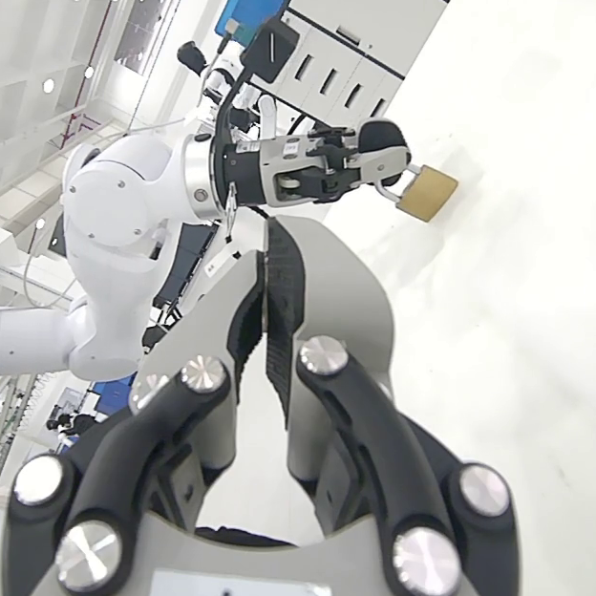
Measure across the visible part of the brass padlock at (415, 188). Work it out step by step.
Real size ≈ 4.1 cm
Edges: (404, 211), (426, 166)
Size in pixels = sqrt((426 - 404)^2 + (211 - 166)^2) = 50 px
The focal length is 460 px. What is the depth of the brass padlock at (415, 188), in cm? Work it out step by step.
Depth = focal length * real size / size in pixels = 460 * 4.1 / 50 = 37.7 cm
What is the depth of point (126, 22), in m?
5.602
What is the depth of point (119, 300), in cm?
46.6
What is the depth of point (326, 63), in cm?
187.7
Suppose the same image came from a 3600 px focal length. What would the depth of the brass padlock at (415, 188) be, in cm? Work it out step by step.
Depth = focal length * real size / size in pixels = 3600 * 4.1 / 50 = 295.2 cm
